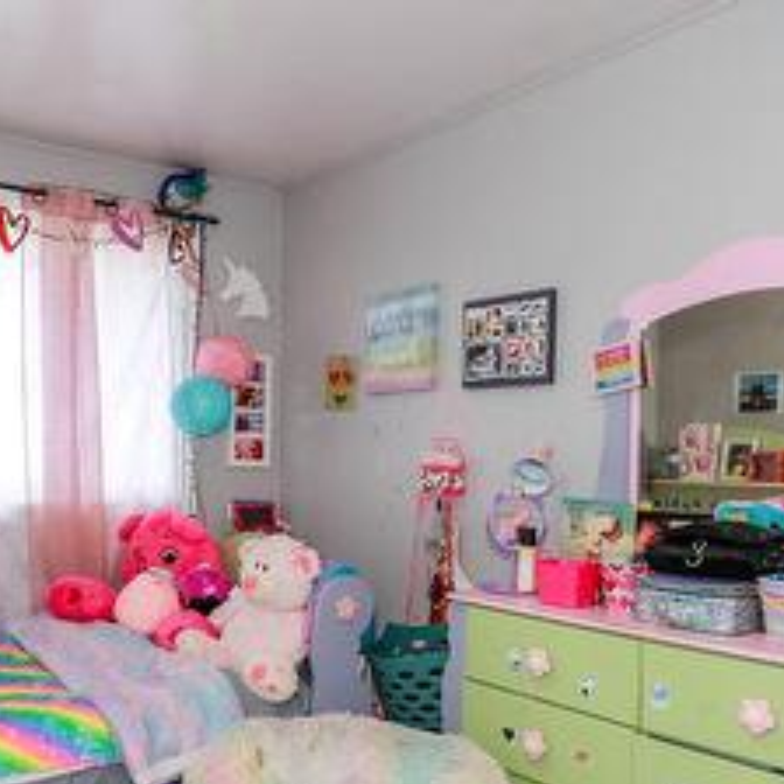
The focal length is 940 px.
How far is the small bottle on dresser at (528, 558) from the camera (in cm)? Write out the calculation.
Opposite edges: (528, 523), (524, 594)
Actual span ≈ 20.9 cm
Span in the image = √((528 - 524)² + (594 - 523)²) = 71 px
Depth = focal length · actual span / span in the image = 940 · 20.9 / 71 = 276.7 cm
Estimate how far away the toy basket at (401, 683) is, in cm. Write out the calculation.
Opposite edges: (409, 623), (409, 727)
Actual span ≈ 34.7 cm
Span in the image = 727 - 623 = 104 px
Depth = focal length · actual span / span in the image = 940 · 34.7 / 104 = 313.6 cm
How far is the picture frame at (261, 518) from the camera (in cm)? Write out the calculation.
Opposite edges: (230, 515), (283, 515)
Actual span ≈ 24.0 cm
Span in the image = 283 - 230 = 53 px
Depth = focal length · actual span / span in the image = 940 · 24.0 / 53 = 425.7 cm
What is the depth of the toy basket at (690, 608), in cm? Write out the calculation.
Opposite edges: (635, 600), (759, 612)
Actual span ≈ 29.4 cm
Span in the image = √((759 - 635)² + (612 - 600)²) = 125 px
Depth = focal length · actual span / span in the image = 940 · 29.4 / 125 = 221.1 cm
